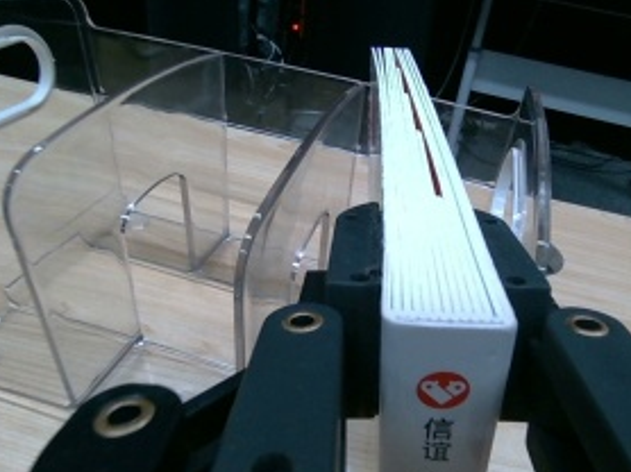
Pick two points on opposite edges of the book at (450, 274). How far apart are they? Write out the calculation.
Actual size ≈ 1.8 cm
Edge pixels: (383, 276), (496, 274)
Size in pixels = √((496 − 383)² + (276 − 274)²) = 113 px
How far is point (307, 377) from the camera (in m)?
0.063
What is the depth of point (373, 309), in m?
0.081
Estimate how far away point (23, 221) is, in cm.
16.0
